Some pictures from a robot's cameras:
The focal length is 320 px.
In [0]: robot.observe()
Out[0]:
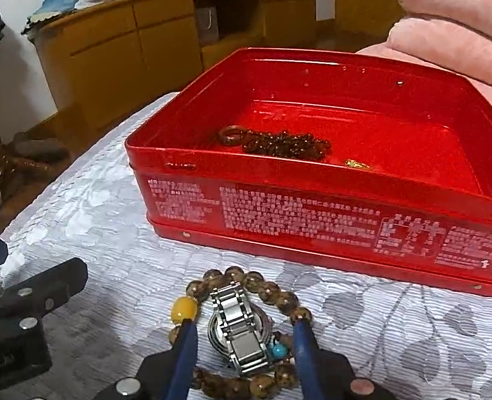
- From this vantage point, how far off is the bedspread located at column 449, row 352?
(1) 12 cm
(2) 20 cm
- 1
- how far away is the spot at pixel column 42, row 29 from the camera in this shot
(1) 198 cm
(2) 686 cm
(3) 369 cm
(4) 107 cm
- 4
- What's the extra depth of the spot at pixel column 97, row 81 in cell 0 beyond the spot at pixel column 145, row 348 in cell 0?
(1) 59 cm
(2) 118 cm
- 2
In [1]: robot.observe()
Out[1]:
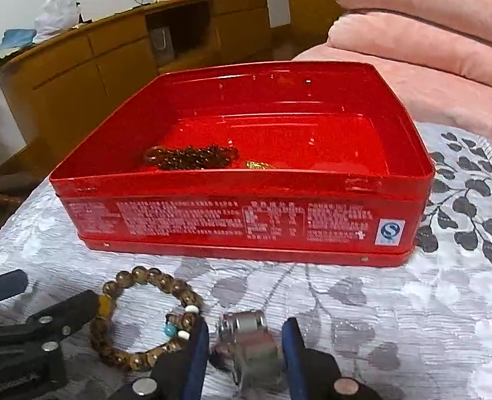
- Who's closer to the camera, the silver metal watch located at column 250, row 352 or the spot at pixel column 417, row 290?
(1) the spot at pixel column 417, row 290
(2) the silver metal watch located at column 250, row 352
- 2
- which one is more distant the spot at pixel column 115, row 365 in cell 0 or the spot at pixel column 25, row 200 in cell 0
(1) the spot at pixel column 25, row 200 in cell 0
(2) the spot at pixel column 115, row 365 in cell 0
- 1
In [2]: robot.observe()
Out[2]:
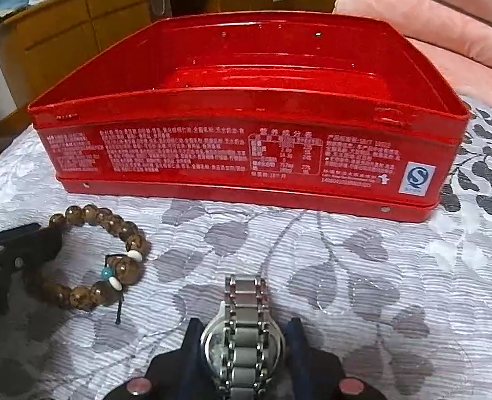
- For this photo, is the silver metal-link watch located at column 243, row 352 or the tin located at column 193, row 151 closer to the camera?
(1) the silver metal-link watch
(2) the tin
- 1
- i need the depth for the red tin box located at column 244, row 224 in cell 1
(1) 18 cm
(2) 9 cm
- 1
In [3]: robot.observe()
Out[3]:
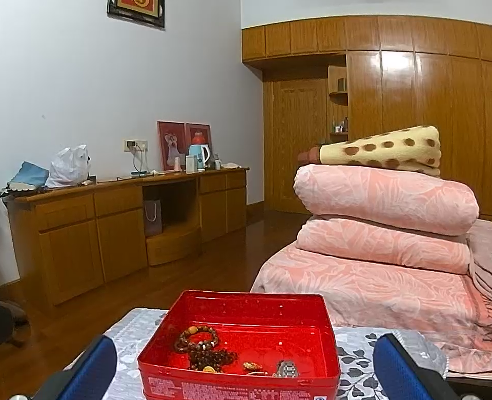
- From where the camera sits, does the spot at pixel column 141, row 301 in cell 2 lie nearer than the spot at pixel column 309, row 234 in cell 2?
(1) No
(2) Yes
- 2
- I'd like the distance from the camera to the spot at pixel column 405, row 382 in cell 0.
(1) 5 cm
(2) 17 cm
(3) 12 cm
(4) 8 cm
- 3
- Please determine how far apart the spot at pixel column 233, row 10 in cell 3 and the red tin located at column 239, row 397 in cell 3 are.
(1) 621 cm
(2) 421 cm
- 2
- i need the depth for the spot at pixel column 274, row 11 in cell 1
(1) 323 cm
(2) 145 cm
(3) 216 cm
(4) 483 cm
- 1
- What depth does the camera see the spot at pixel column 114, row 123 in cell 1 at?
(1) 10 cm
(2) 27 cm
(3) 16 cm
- 2
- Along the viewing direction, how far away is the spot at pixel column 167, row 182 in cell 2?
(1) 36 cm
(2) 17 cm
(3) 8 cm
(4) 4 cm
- 2
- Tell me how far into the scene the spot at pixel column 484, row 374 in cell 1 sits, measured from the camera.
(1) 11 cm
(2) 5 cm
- 1
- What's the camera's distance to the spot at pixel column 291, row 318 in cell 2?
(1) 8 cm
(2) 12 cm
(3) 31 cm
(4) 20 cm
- 2
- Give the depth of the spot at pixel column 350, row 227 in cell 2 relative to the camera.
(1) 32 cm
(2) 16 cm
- 2
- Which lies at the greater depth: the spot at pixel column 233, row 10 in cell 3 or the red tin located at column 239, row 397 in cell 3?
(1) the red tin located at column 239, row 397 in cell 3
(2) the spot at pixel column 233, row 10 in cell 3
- 2
